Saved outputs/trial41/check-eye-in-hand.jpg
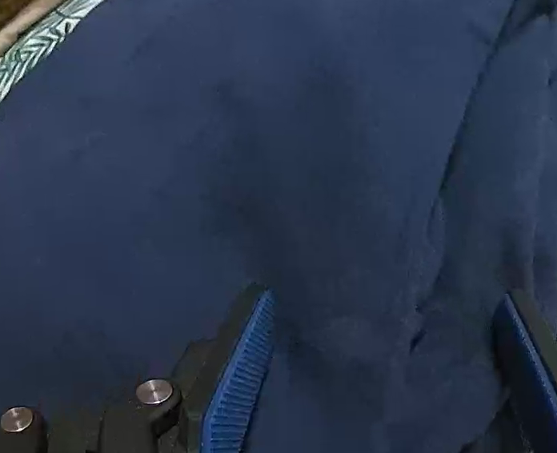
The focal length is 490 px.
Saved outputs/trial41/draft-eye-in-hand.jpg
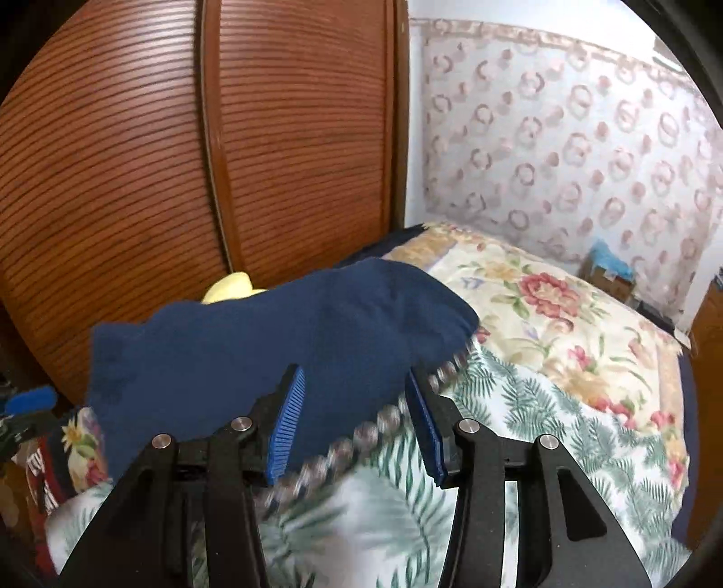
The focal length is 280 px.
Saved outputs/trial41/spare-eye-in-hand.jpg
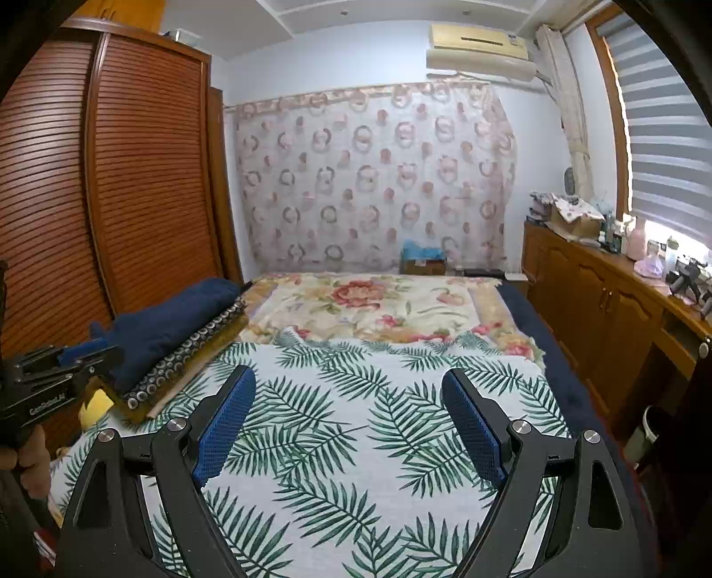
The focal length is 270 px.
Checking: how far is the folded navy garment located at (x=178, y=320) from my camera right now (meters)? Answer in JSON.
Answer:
{"value_m": 0.389}
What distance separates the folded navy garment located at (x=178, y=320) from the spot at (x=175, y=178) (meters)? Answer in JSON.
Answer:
{"value_m": 0.973}
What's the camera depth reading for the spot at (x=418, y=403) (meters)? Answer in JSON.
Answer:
{"value_m": 0.331}
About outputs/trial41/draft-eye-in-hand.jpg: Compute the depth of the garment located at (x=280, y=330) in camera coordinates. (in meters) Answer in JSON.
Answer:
{"value_m": 0.181}
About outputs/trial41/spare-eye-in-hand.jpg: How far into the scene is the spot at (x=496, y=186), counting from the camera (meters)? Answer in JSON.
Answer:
{"value_m": 1.778}
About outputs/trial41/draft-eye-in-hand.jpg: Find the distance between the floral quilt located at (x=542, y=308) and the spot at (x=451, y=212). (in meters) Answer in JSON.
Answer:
{"value_m": 1.321}
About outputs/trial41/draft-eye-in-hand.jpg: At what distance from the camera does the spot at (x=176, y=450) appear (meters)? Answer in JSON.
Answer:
{"value_m": 0.060}
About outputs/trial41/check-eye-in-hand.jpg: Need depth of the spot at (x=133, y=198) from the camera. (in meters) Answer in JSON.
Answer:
{"value_m": 0.169}
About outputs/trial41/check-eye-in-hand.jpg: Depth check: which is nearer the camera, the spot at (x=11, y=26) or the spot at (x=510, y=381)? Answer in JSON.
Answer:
{"value": "spot at (x=510, y=381)"}
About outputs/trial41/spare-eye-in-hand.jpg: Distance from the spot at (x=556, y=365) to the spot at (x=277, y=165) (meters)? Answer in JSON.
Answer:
{"value_m": 2.269}
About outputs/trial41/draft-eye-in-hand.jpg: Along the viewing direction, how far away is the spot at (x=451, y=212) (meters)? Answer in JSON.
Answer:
{"value_m": 1.919}
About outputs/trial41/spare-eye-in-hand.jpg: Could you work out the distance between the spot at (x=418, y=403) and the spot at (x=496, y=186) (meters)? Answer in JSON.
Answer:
{"value_m": 2.044}
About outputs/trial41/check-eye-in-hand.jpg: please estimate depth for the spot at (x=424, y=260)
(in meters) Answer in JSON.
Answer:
{"value_m": 0.123}
